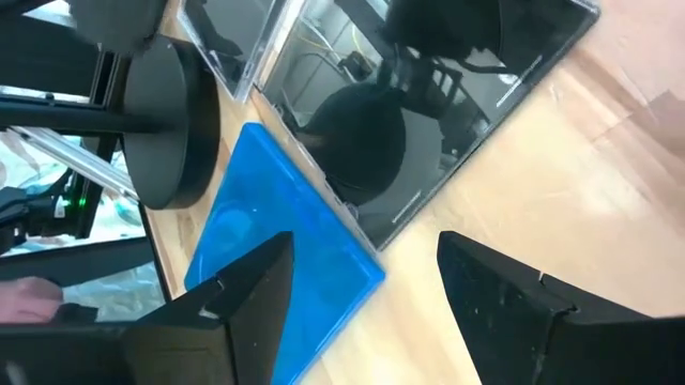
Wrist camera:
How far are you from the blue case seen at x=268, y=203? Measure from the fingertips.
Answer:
about 137 millimeters
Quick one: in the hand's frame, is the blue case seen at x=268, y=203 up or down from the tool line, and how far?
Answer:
32 millimeters down
